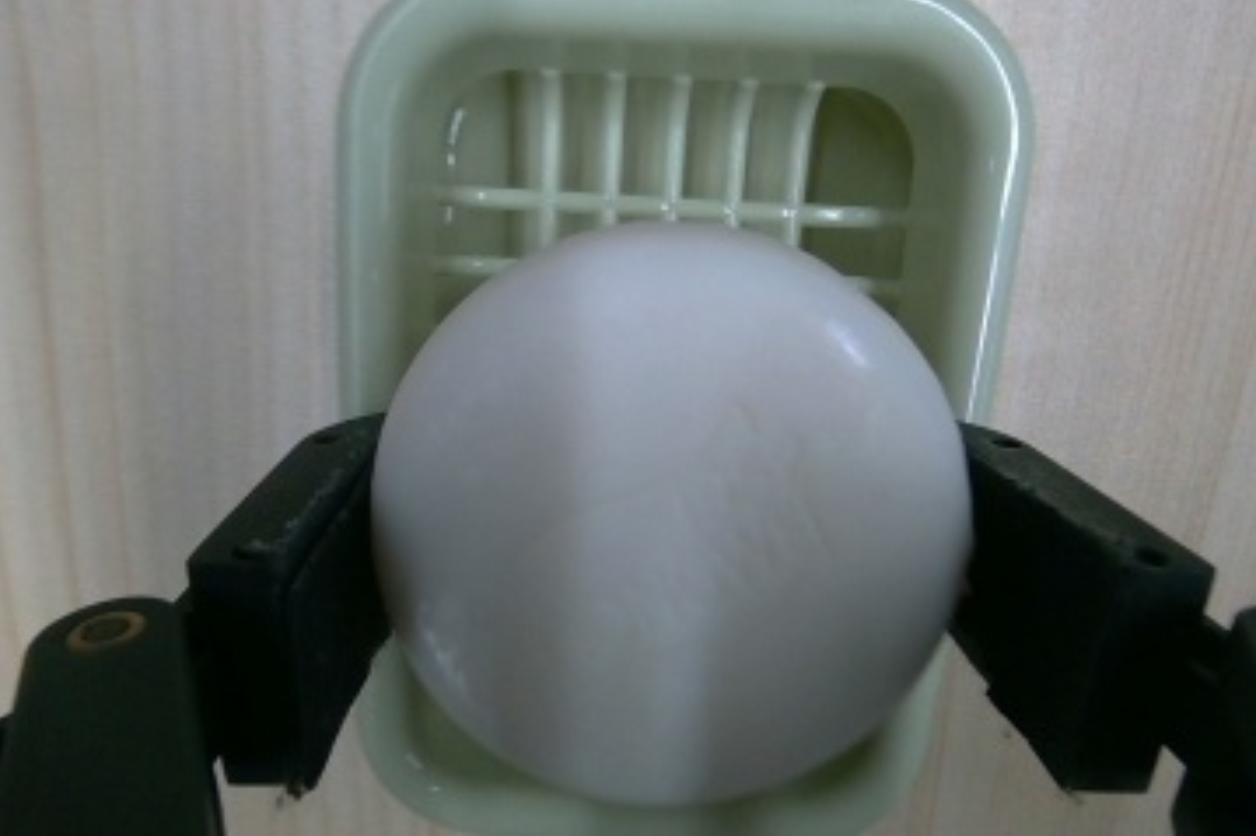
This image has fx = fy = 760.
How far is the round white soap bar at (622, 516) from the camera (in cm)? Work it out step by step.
Actual size ≈ 5.8 cm
Edge pixels: (374, 536), (967, 490)
Apparent size = sqrt((967 - 374)^2 + (536 - 490)^2) = 595 px
Distance = focal length * actual size / apparent size = 760 * 5.8 / 595 = 7.4 cm
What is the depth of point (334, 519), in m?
0.074
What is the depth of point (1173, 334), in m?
0.128
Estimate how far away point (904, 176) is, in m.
0.108
